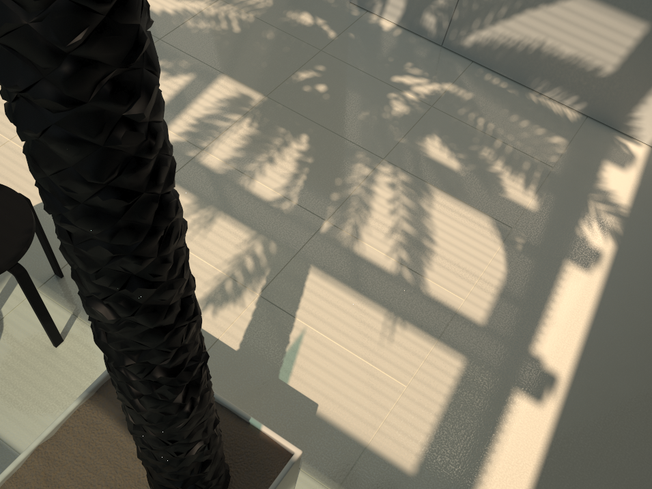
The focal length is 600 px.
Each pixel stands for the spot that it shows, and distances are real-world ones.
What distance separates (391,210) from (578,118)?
2.11 metres

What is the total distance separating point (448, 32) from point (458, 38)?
0.10 metres

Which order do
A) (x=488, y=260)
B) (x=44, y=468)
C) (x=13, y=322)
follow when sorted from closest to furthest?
(x=44, y=468) < (x=13, y=322) < (x=488, y=260)

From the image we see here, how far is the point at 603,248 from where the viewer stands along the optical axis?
4.54m

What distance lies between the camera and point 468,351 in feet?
12.5

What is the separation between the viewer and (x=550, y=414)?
3587 millimetres

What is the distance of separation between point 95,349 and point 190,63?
9.21ft

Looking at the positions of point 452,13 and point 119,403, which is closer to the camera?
point 119,403

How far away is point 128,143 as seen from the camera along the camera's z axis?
964 mm

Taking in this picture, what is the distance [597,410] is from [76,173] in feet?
11.8

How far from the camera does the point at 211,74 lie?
531 cm

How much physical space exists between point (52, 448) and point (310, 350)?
1641 mm

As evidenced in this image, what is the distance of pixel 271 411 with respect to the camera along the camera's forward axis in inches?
134

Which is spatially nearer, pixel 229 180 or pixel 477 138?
pixel 229 180

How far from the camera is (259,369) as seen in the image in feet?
11.7

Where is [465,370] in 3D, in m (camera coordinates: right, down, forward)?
(0.89, 0.80, 3.72)

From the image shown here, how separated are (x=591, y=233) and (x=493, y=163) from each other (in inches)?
37.2

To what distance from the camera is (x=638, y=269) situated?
175 inches

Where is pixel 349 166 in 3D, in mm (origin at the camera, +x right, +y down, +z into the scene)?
(178, -586, 4789)

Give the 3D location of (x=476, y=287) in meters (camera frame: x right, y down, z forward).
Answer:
(1.05, 0.30, 4.17)

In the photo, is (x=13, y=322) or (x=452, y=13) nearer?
(x=13, y=322)

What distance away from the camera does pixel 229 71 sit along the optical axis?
536 cm

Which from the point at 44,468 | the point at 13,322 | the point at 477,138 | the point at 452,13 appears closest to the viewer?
the point at 44,468
